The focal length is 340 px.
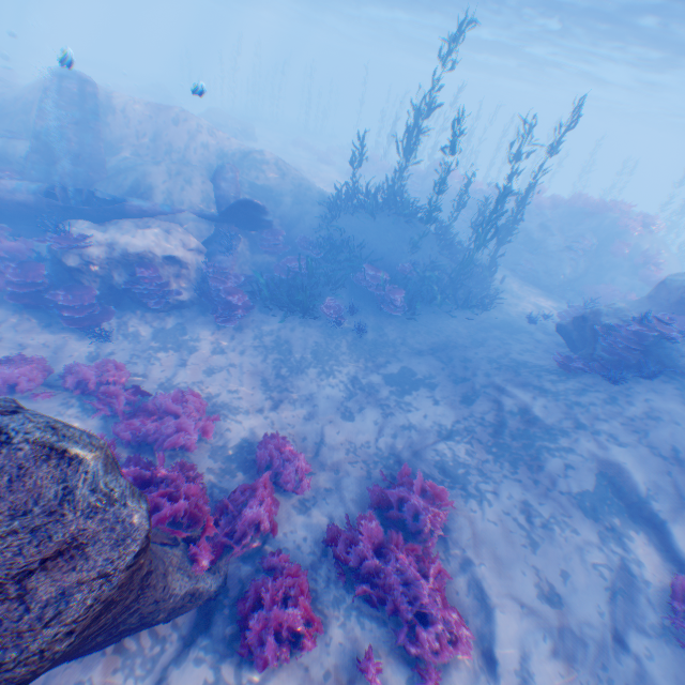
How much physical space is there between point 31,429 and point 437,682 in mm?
5825

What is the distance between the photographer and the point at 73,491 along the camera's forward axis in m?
3.25

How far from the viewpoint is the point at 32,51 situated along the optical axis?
154ft

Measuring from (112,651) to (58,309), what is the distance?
9.52 meters

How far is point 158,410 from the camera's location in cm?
812

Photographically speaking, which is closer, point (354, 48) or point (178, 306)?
point (178, 306)

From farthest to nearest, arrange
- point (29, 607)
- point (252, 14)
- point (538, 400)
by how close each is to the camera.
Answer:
point (252, 14), point (538, 400), point (29, 607)

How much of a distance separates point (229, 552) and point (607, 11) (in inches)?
1192

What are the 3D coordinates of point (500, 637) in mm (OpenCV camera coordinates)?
(2472, 4617, 5363)

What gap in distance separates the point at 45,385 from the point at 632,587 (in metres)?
12.7

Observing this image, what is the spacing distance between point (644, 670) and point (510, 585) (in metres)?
1.89

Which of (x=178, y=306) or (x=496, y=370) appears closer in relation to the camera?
(x=496, y=370)

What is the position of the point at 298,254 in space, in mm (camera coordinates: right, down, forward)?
(-1917, -3811, 14781)

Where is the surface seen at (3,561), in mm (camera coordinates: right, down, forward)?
(-2793, 1805, 2824)

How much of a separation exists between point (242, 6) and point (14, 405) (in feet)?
258

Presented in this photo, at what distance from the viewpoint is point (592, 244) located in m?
18.7

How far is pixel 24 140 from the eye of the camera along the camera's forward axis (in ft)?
49.2

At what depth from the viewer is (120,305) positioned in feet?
37.1

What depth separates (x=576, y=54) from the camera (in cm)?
2828

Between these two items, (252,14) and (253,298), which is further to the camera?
(252,14)

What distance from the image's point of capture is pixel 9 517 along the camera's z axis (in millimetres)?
2920

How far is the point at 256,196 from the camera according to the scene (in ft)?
49.6

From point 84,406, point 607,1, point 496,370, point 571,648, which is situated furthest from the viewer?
point 607,1
